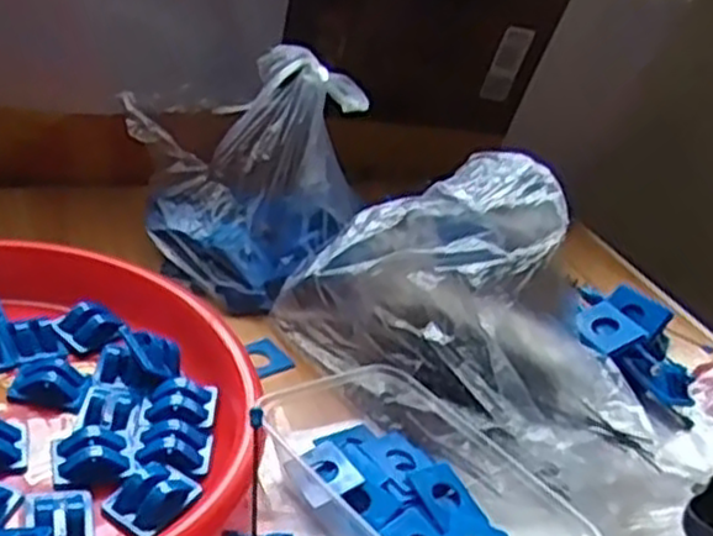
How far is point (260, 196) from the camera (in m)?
0.59
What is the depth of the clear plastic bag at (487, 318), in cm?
55.5
